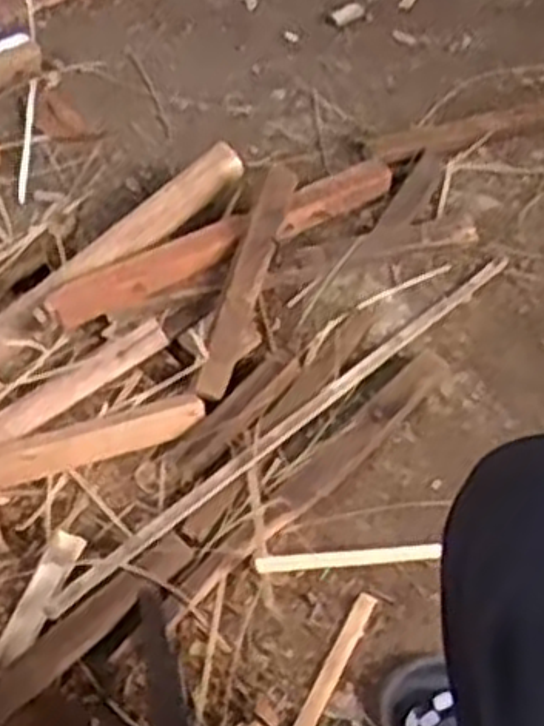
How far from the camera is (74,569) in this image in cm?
90.5

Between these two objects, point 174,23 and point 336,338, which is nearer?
point 336,338

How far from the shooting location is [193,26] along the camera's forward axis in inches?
51.86

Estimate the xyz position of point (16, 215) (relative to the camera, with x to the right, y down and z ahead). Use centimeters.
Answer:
(-26.4, -15.0, 115.9)

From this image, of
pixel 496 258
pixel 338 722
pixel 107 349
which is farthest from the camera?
pixel 496 258

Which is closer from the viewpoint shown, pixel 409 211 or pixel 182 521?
pixel 182 521

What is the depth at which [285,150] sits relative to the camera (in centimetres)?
120.2

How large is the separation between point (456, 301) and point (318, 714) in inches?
18.29

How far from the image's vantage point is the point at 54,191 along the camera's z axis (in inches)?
46.15

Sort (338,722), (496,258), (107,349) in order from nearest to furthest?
1. (338,722)
2. (107,349)
3. (496,258)

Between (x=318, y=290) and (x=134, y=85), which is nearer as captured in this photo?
(x=318, y=290)

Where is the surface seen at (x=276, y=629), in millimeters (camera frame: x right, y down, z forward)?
(4, 227, 901)

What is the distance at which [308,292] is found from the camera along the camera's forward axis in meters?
1.096

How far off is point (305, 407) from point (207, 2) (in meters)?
0.573

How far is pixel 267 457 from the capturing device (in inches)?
38.71

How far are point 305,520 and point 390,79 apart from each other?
0.577m

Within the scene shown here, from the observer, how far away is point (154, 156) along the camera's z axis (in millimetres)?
1208

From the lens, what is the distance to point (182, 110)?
1.248 m

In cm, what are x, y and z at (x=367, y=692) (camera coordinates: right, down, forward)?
(8.0, 27.6, 88.0)

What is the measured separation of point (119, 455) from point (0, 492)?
11.0 cm

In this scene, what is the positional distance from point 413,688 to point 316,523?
168 mm

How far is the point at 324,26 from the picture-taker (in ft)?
4.323

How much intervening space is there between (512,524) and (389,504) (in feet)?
1.661
